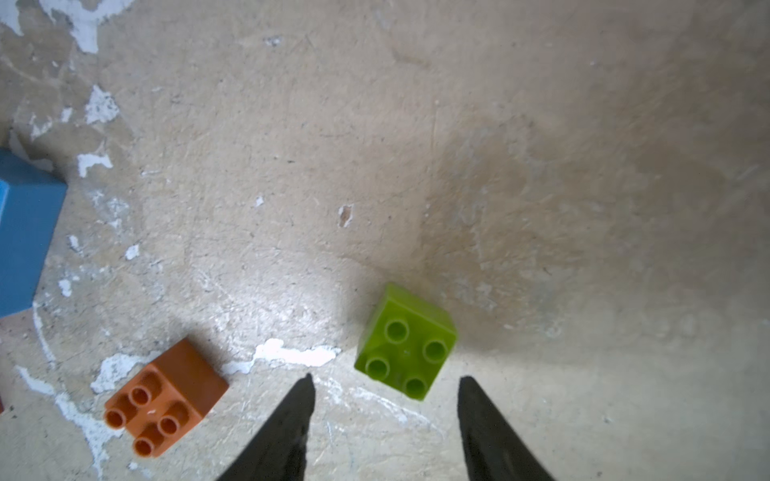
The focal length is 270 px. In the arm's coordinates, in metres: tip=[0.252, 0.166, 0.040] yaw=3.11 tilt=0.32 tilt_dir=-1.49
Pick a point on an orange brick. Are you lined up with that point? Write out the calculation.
Orange brick: pixel (167, 399)
Going straight down, the gripper lands at: (387, 344)
Offset right in the picture ≈ -0.094 m
Offset up in the picture ≈ -0.017 m
Picture right, in the arm's axes = (cos(yaw), sin(yaw)) = (cos(3.11), sin(3.11)) = (-1.000, 0.032)
Picture up, in the arm's axes = (-sin(yaw), cos(yaw)) = (-0.032, -1.000)
Move = offset right × picture right + offset up × picture up = -0.094 × (-1.000, 0.032) + (-0.017) × (-0.032, -1.000) = (0.095, 0.014) m
New position = tip + move = (0.252, 0.166) + (0.095, 0.014) = (0.347, 0.180) m
Length of the move = √(0.095² + 0.014²) = 0.096 m
Lined up (within 0.02 m)? 0.096 ≥ 0.02, so no
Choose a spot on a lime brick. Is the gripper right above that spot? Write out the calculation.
Lime brick: pixel (406, 343)
Going straight down, the gripper lands at: (387, 344)
Offset right in the picture ≈ 0.007 m
Offset up in the picture ≈ 0.018 m
Picture right, in the arm's axes = (cos(yaw), sin(yaw)) = (cos(3.11), sin(3.11)) = (-1.000, 0.032)
Picture up, in the arm's axes = (-sin(yaw), cos(yaw)) = (-0.032, -1.000)
Move = offset right × picture right + offset up × picture up = 0.007 × (-1.000, 0.032) + 0.018 × (-0.032, -1.000) = (-0.008, -0.018) m
New position = tip + move = (0.252, 0.166) + (-0.008, -0.018) = (0.244, 0.148) m
Length of the move = √((-0.008)² + (-0.018)²) = 0.01970 m
Lined up (within 0.02 m)? 0.01970 < 0.02, so yes
